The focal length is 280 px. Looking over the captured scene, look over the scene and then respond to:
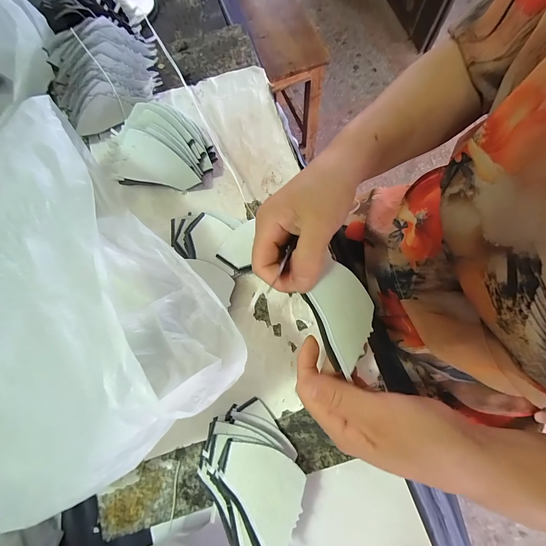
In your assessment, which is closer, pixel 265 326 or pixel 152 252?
pixel 152 252

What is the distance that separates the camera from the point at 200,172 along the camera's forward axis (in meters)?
0.337

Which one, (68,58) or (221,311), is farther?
(68,58)

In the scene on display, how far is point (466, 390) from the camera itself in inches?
13.88

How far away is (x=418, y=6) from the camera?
1247mm

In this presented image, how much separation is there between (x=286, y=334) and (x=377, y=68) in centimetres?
158.8

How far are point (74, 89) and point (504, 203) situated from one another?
0.467 m

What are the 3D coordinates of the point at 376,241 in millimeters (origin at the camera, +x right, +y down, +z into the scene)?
(155, -47, 423)

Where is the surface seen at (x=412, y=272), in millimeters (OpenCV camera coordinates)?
(171, -1, 349)

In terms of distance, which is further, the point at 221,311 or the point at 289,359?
the point at 289,359

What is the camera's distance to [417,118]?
0.856 feet

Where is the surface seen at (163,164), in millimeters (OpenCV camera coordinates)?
(-125, -123, 323)

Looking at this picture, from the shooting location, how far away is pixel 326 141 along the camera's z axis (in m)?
1.191

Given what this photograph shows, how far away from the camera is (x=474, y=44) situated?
0.807ft

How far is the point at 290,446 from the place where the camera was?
0.870 feet

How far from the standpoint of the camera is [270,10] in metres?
0.824

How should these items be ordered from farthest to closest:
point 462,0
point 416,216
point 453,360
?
point 462,0, point 416,216, point 453,360

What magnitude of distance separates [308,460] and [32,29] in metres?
0.566

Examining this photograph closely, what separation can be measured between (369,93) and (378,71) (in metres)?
0.162

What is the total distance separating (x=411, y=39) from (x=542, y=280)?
168.3 cm

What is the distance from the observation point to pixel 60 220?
0.615 ft

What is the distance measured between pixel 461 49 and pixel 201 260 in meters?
0.314

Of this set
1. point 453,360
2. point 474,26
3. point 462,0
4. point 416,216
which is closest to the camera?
point 474,26
